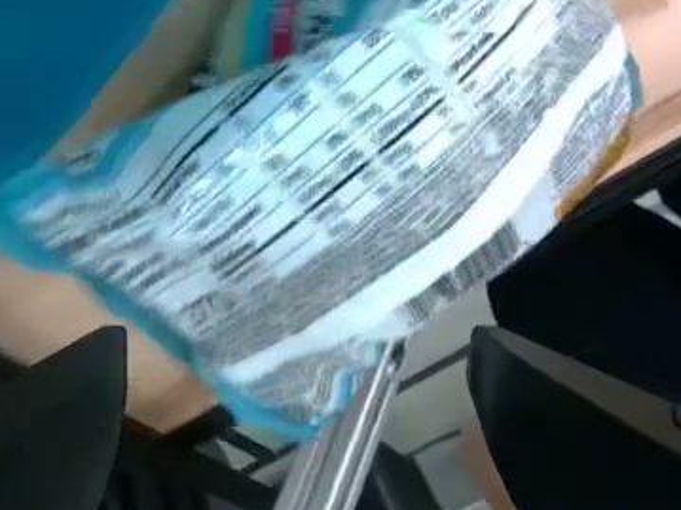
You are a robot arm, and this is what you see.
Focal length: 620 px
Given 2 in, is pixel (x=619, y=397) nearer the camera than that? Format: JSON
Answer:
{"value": false}
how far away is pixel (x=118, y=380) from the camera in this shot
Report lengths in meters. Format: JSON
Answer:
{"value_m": 0.096}
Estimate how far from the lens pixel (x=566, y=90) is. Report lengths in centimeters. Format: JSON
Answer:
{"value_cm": 12.1}
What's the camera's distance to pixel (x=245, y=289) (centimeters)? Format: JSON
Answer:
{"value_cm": 12.0}
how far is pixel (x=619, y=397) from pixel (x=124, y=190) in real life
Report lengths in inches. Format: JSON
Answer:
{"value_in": 3.2}
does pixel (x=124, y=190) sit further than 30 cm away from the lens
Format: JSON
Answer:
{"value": false}
